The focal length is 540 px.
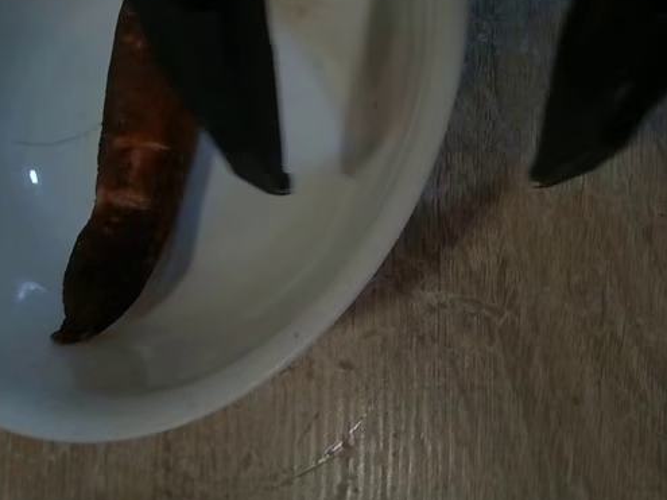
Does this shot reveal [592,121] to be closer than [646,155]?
Yes

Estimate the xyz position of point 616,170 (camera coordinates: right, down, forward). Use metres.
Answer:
(0.069, -0.019, 0.128)

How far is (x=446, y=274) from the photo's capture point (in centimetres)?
13.4

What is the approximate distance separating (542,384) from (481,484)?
0.029 meters

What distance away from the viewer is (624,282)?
126 mm

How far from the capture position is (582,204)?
0.129 meters

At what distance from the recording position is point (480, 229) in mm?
133

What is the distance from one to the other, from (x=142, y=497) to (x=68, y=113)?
0.106 metres

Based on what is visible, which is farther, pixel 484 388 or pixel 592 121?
pixel 484 388

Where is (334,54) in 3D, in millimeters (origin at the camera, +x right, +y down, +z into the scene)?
(0, -46, 128)

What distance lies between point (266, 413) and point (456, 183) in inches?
3.03

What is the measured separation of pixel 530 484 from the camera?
12.7 centimetres

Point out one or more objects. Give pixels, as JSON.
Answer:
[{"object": "shallow round white ceramic bowl", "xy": [289, 279]}]

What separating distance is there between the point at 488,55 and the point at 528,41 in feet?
0.034

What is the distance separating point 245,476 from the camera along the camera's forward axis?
0.461ft

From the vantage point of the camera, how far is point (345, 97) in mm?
127

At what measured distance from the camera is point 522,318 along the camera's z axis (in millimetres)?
130
